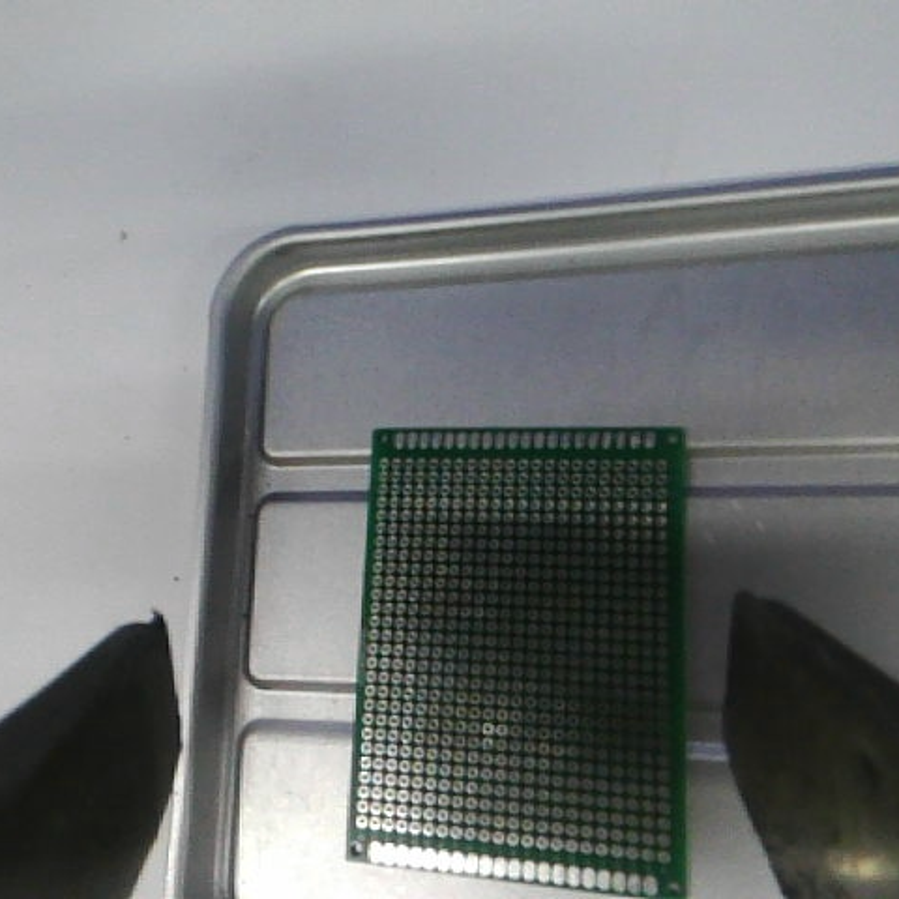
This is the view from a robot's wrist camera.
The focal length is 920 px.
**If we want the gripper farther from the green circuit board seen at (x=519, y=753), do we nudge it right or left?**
Left.

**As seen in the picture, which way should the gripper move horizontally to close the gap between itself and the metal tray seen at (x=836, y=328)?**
Right.

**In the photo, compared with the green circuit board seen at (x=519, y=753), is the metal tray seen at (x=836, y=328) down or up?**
Up.

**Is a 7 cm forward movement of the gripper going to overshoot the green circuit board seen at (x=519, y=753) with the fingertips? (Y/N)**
Y.

